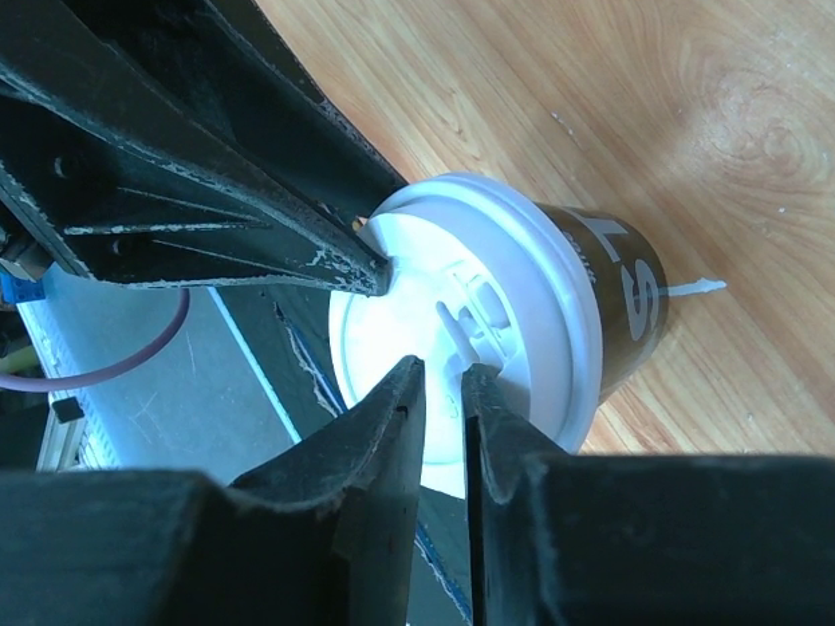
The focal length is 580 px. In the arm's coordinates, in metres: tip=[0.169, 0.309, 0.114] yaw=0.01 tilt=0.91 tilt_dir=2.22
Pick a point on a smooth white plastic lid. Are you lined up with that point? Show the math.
Smooth white plastic lid: pixel (489, 303)
Going straight down, the gripper lands at: (443, 370)
Offset right in the image ~ 0.017 m
Offset up in the image ~ 0.020 m
Image right, in the arm's axes = (cos(yaw), sin(yaw)) = (cos(0.01), sin(0.01)) = (1.000, 0.010)
Image up, in the arm's axes = (-sin(yaw), cos(yaw)) = (-0.010, 1.000)
Move = offset right * image right + offset up * image up = 0.017 * (1.000, 0.010) + 0.020 * (-0.010, 1.000) = (0.017, 0.020) m
New position = tip + move = (0.169, 0.309) + (0.017, 0.020) = (0.186, 0.329) m
Length of the move = sqrt(0.017**2 + 0.020**2) = 0.026 m
Lined up (within 0.02 m)? 0.026 >= 0.02, so no
